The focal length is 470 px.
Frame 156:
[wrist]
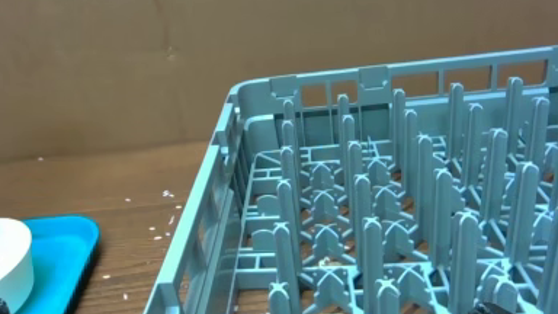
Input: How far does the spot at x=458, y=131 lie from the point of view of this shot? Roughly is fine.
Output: 48 centimetres
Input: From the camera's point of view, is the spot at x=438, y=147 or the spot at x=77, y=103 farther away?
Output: the spot at x=77, y=103
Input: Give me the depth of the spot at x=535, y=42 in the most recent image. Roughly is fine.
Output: 59 centimetres
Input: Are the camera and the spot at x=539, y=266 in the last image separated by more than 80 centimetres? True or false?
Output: false
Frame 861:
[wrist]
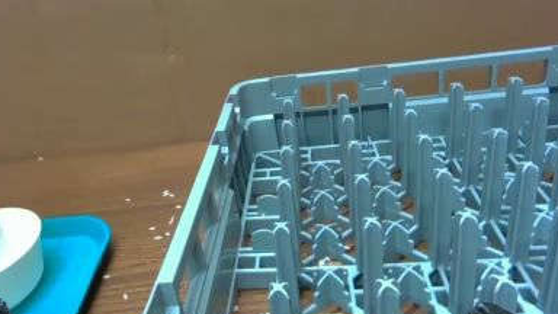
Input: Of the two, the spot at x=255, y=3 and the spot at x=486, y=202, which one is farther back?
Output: the spot at x=255, y=3
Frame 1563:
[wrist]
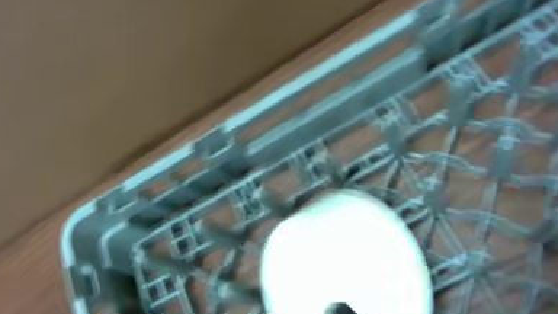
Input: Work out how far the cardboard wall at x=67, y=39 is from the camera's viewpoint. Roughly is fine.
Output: 34 centimetres
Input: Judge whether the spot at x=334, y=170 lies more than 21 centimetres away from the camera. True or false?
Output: true
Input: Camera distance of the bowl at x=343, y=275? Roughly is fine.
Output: 30 centimetres
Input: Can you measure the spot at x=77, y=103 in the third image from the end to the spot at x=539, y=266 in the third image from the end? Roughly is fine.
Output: 55 centimetres
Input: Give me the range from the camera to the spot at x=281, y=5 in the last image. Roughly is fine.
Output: 42 centimetres
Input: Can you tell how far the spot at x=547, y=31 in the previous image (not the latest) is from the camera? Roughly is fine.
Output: 58 centimetres
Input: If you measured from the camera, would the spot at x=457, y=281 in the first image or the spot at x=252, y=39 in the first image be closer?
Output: the spot at x=457, y=281 in the first image
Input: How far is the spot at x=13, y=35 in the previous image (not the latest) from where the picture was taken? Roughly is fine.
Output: 57 centimetres
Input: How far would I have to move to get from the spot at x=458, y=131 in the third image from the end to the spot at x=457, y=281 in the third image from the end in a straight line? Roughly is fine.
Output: 23 centimetres
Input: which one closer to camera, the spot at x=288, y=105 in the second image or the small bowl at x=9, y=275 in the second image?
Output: the small bowl at x=9, y=275 in the second image
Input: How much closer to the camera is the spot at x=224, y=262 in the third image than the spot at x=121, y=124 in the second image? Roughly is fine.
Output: 22 centimetres
